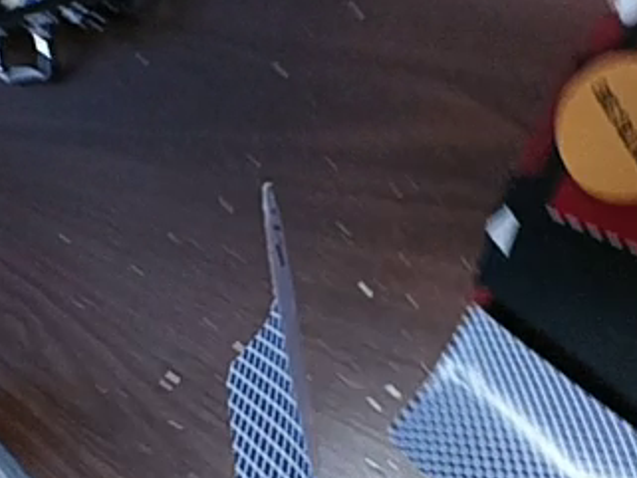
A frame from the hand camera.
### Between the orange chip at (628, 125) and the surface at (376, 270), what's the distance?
Between the orange chip at (628, 125) and the surface at (376, 270), the distance is 11 cm.

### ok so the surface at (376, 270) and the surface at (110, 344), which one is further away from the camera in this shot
Of the pair the surface at (376, 270) and the surface at (110, 344), the one farther out is the surface at (110, 344).

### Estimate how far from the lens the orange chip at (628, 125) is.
Along the camera's viewing axis, the orange chip at (628, 125) is 20 cm out.

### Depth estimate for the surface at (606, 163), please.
Along the camera's viewing axis, the surface at (606, 163) is 21 cm out.

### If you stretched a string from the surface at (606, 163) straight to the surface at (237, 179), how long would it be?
The actual distance between the surface at (606, 163) and the surface at (237, 179) is close to 18 cm.

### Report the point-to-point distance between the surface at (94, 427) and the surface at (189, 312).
A string stretched from the surface at (94, 427) to the surface at (189, 312) would measure 11 cm.

